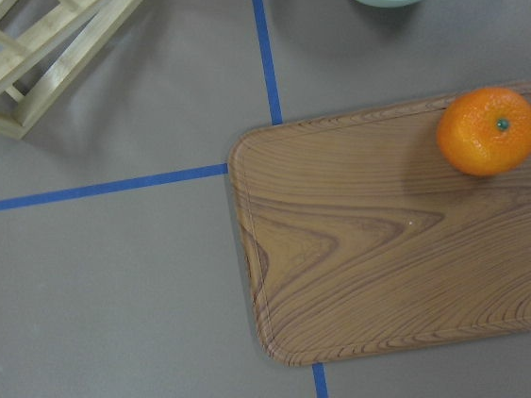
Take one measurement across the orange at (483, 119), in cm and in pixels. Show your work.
Actual span ≈ 7.1 cm
Edge pixels: (483, 88), (483, 175)
Apparent span = 175 - 88 = 87 px
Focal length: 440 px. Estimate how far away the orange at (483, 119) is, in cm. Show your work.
Distance = focal length · actual span / apparent span = 440 · 7.1 / 87 = 35.9 cm
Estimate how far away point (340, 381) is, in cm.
38.9
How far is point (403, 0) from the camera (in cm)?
36.1
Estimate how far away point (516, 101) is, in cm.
34.4
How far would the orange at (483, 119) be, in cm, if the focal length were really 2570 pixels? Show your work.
Distance = focal length · actual span / apparent span = 2570 · 7.1 / 87 = 209.7 cm
